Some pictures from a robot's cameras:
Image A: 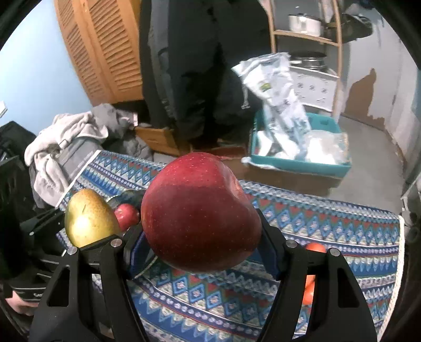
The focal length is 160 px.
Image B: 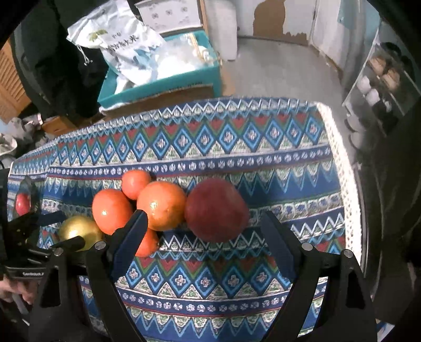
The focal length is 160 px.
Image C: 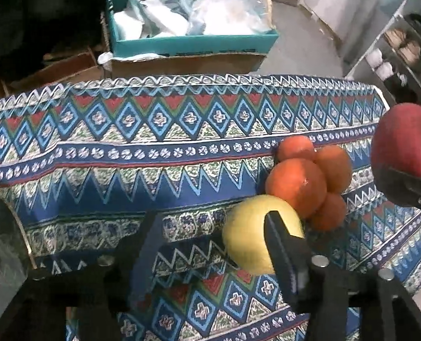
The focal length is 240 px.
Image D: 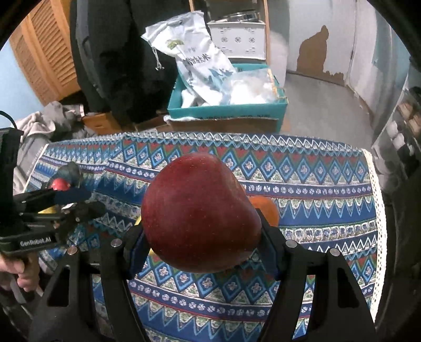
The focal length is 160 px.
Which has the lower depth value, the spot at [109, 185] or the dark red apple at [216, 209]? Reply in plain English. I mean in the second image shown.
Going with the dark red apple at [216, 209].
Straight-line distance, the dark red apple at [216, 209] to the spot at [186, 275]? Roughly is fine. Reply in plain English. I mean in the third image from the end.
12 cm or so.
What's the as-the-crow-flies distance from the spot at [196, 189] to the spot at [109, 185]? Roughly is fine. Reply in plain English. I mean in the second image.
Around 17 cm.
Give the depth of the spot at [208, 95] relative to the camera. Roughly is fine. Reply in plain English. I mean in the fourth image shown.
I'd estimate 47 cm.
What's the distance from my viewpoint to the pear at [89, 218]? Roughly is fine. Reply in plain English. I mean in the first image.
Its depth is about 12 cm.
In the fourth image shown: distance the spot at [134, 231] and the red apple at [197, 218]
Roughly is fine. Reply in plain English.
4 cm or so.
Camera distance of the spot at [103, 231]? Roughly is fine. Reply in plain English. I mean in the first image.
Maybe 12 cm.
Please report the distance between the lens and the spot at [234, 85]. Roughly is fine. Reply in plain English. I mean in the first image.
Close to 50 cm.
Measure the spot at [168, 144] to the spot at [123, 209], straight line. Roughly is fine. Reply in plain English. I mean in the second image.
Estimated: 12 cm.
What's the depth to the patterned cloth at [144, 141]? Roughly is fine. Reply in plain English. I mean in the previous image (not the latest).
24 cm from the camera.
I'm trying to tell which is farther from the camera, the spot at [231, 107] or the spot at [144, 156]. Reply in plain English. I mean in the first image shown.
Farther: the spot at [144, 156]
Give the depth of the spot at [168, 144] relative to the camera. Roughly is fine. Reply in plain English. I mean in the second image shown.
Its depth is about 25 cm.
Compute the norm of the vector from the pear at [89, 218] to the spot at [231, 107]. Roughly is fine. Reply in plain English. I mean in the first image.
Roughly 57 cm in a straight line.
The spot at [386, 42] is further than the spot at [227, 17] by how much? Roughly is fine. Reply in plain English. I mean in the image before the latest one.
Around 35 cm deeper.
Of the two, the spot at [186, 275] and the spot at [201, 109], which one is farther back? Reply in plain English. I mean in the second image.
The spot at [201, 109], it's more distant.
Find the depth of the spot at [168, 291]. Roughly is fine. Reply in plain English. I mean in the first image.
Roughly 24 cm.
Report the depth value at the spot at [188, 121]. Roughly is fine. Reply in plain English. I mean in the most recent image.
It's roughly 46 cm from the lens.
